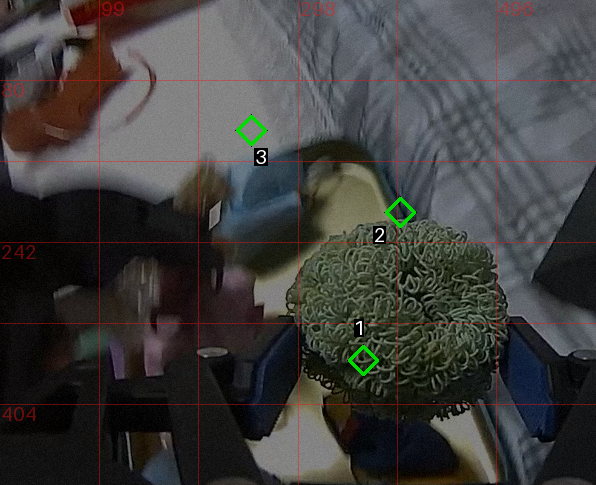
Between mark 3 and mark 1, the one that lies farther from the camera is mark 3.
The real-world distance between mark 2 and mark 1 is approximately 25.3 centimetres.
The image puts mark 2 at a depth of 36.4 centimetres.
